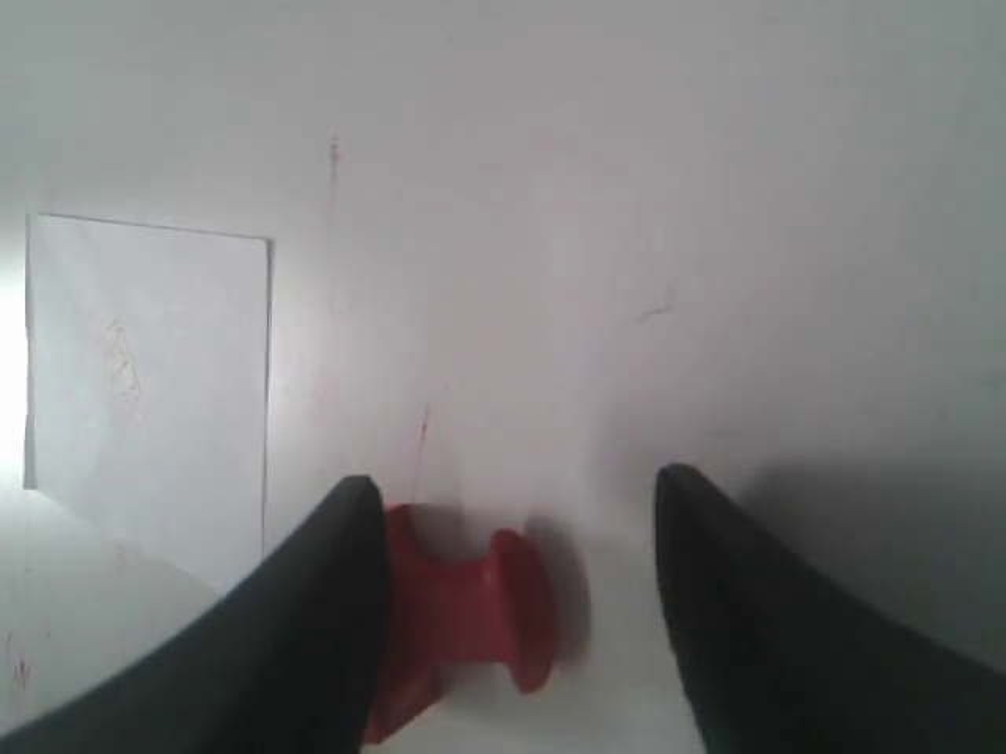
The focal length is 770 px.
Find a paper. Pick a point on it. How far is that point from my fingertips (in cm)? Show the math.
Where the fingertips would meet: pixel (497, 549), depth ≈ 12.0 cm
Paper: pixel (148, 318), depth ≈ 24.0 cm
Forward = object depth - fingertip depth = 24.0 - 12.0 = 12.0 cm
Right of the fingertips ≈ -10.8 cm
Down from the fingertips ≈ -4.0 cm
Straight-line distance = sqrt(forward^2 + right^2 + down^2) = sqrt(12.0^2 + (-10.8)^2 + (-4.0)^2) = 16.6 cm
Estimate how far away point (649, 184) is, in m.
0.134
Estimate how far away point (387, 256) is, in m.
0.175
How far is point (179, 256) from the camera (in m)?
0.227
